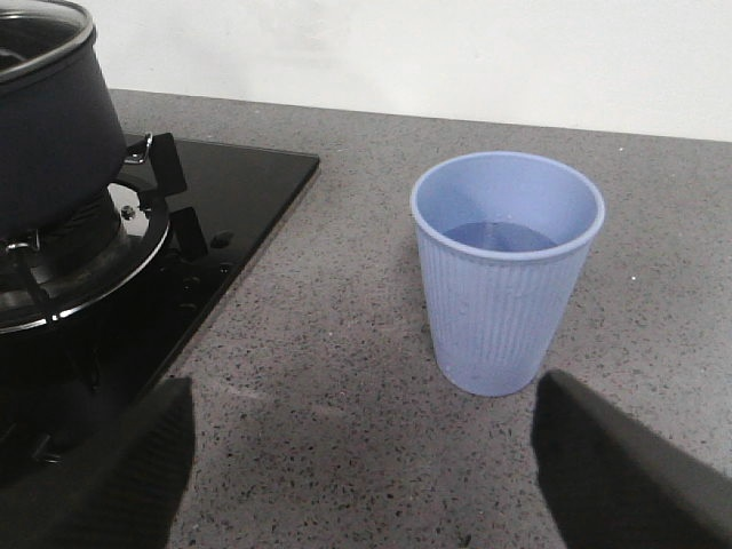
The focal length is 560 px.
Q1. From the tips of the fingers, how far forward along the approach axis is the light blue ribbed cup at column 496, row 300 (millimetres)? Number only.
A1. 114

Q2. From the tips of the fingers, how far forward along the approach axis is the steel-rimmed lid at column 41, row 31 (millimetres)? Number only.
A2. 292

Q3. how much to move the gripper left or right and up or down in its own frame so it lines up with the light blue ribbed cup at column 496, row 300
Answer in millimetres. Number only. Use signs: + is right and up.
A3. (54, -26)

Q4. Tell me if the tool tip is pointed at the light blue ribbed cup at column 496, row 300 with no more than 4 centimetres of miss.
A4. No

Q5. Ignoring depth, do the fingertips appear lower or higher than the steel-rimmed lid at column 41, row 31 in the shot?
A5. Lower

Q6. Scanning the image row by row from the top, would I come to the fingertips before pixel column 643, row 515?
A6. Yes

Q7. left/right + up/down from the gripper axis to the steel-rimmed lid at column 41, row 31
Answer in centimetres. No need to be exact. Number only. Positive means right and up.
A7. (-21, 8)

